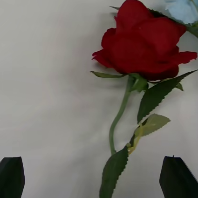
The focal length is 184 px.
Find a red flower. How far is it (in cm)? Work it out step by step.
Pixel: (141, 43)
Opposite edges: (135, 72), (166, 17)
Apparent size = √((166 - 135)² + (72 - 17)²) = 63 px
Actual size ≈ 5.5 cm
Distance = focal length · actual size / apparent size = 184 · 5.5 / 63 = 16.1 cm
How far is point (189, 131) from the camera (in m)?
0.220
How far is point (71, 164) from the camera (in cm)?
18.9
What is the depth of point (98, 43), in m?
0.208
